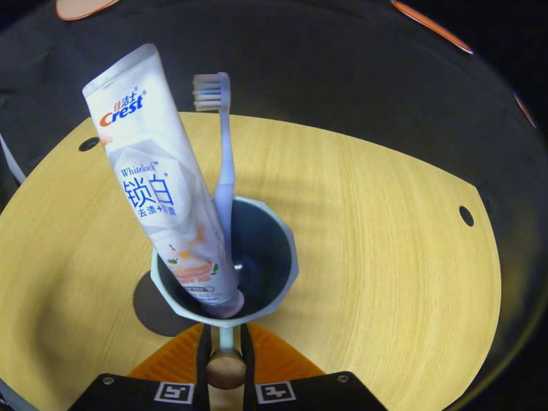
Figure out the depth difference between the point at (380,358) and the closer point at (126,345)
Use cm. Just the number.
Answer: 2.8
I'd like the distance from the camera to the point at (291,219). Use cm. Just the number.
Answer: 24.4
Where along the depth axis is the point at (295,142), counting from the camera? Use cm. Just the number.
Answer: 32.5
